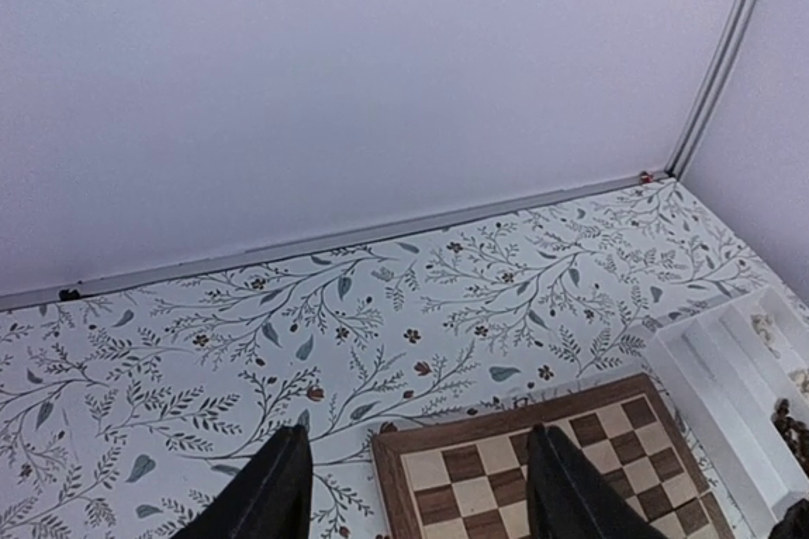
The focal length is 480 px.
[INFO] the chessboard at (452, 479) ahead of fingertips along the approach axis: 150 millimeters
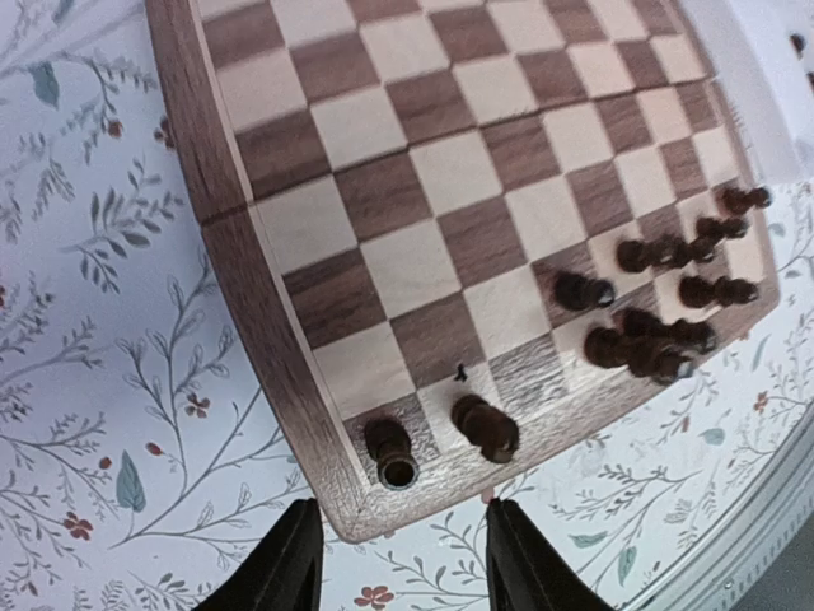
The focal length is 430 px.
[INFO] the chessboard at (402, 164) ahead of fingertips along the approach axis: 104 millimeters
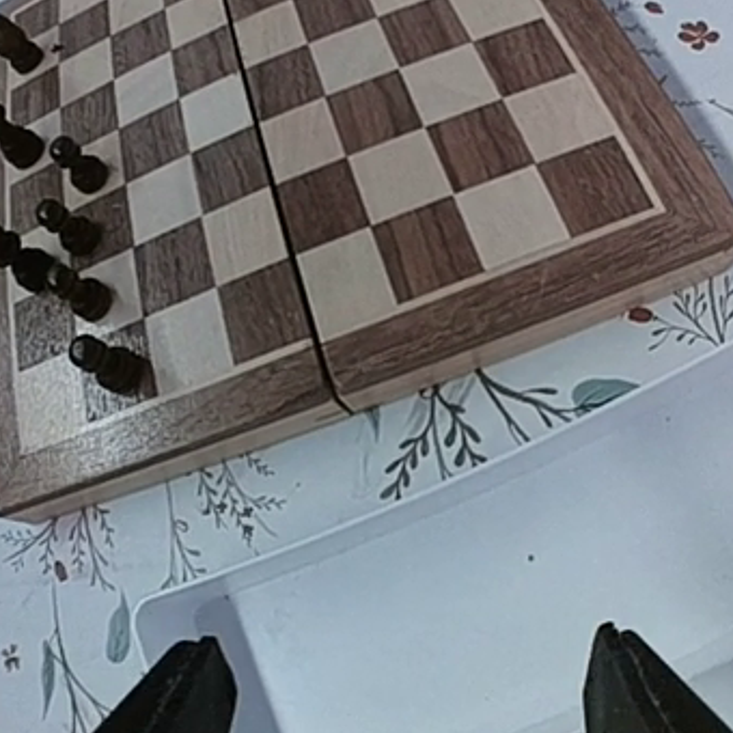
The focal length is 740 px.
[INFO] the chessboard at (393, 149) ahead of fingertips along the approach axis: 191 millimeters
